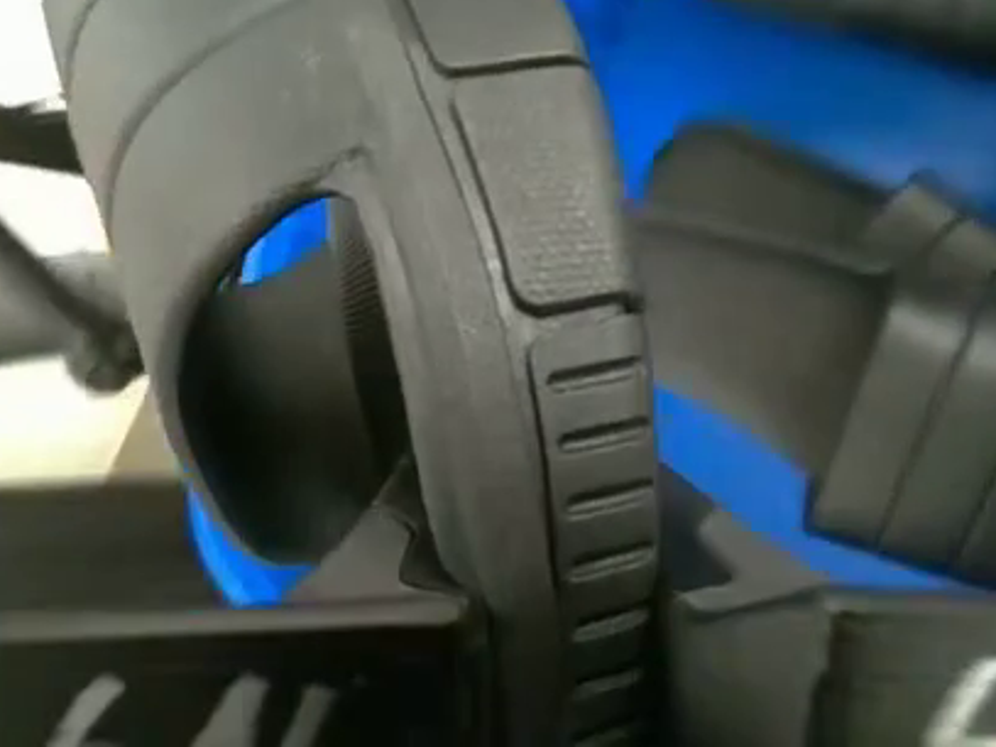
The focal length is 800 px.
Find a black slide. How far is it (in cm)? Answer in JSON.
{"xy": [980, 405], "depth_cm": 27.2}
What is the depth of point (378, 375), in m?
0.15
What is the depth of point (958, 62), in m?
0.36
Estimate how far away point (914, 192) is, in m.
0.32
